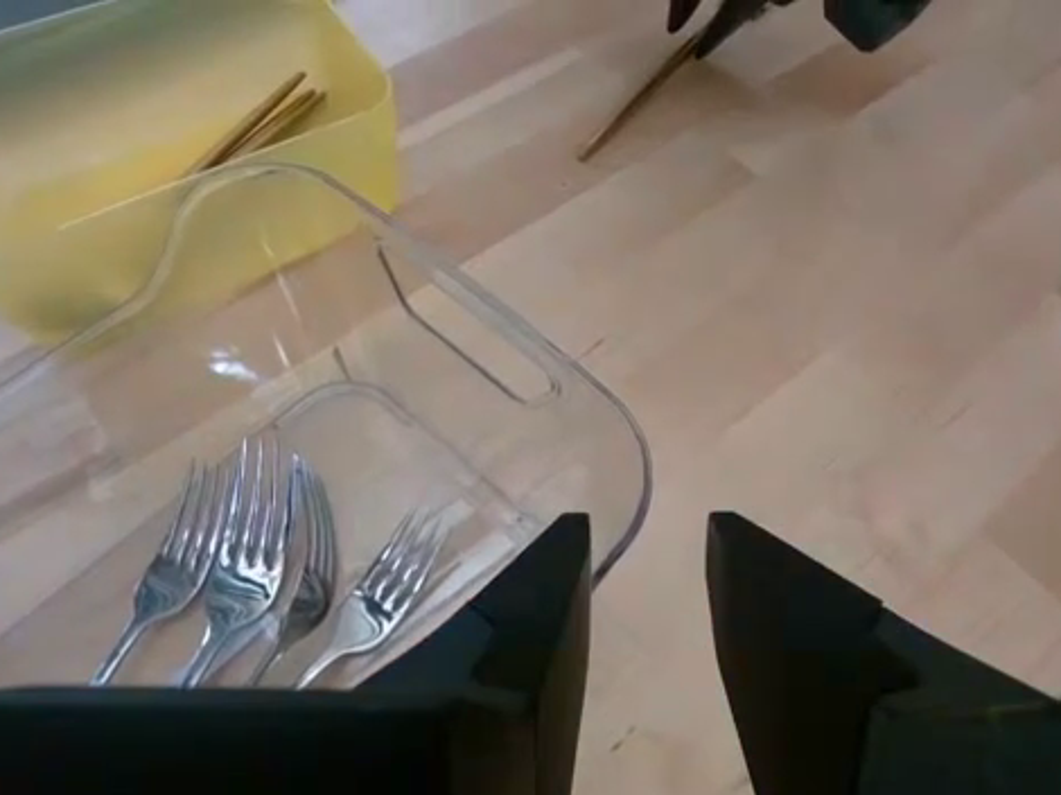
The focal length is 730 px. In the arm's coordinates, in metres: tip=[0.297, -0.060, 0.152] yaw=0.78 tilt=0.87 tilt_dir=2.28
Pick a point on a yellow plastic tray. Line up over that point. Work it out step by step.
Yellow plastic tray: pixel (46, 123)
Where the gripper would land: (571, 704)
Offset right in the picture: about -0.254 m
Offset up in the picture: about 0.254 m
Picture right, in the arm's axes = (cos(yaw), sin(yaw)) = (cos(0.78), sin(0.78)) = (0.711, 0.703)
Picture up, in the arm's axes = (-sin(yaw), cos(yaw)) = (-0.703, 0.711)
Move = offset right * picture right + offset up * picture up = -0.254 * (0.711, 0.703) + 0.254 * (-0.703, 0.711) = (-0.359, 0.002) m
New position = tip + move = (0.297, -0.060) + (-0.359, 0.002) = (-0.062, -0.058) m
Length of the move = sqrt((-0.359)^2 + 0.002^2) = 0.359 m
Lined up already (within 0.02 m)? 0.359 >= 0.02, so no
